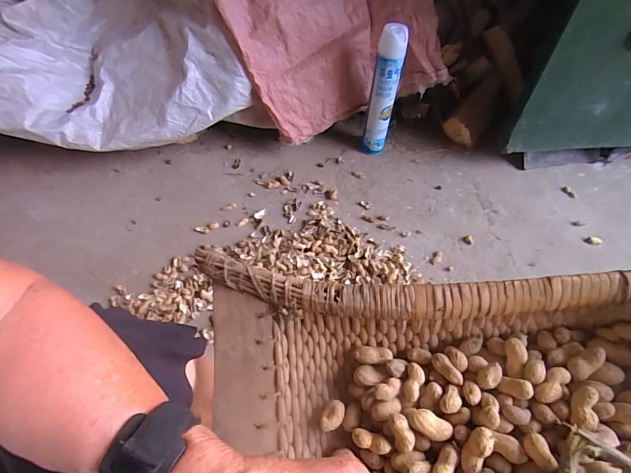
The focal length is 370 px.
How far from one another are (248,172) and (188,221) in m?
0.226

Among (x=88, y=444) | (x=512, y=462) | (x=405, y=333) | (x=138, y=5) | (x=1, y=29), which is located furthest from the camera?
(x=138, y=5)

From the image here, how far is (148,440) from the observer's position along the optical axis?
19.6 cm

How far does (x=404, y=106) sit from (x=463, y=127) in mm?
203

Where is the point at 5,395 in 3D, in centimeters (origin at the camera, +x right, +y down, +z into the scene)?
(-17.3, 8.9, 20.6)

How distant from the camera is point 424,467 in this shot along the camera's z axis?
294 millimetres

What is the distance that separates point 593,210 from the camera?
3.102ft

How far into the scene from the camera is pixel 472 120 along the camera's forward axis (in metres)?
1.095

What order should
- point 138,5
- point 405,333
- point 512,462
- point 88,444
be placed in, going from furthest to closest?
point 138,5 → point 405,333 → point 512,462 → point 88,444

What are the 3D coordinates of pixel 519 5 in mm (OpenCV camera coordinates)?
(561, -634, 1016)

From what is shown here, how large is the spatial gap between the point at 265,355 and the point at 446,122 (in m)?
0.964

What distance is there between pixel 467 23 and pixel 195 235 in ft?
3.534

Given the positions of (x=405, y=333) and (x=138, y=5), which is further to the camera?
(x=138, y=5)

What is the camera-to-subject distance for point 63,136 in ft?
2.961

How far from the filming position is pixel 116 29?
3.417 feet

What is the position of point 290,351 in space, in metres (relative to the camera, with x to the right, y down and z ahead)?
(-0.024, 0.110, 0.355)

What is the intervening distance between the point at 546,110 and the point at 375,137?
16.72 inches

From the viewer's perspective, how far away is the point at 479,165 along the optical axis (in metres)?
1.058

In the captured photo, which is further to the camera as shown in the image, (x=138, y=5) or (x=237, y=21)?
(x=138, y=5)

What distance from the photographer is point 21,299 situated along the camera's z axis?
9.06 inches

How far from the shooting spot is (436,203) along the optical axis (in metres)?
0.984

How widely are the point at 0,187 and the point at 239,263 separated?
100.4 centimetres

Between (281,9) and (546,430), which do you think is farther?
(281,9)
